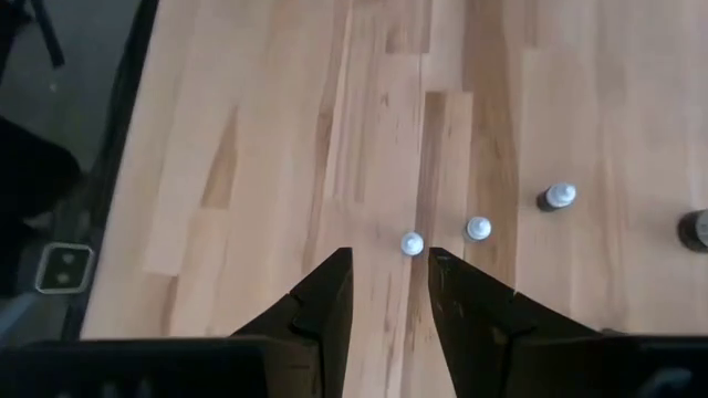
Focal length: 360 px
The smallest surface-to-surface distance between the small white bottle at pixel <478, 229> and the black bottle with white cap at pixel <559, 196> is 0.052m.
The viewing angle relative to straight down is 15°.
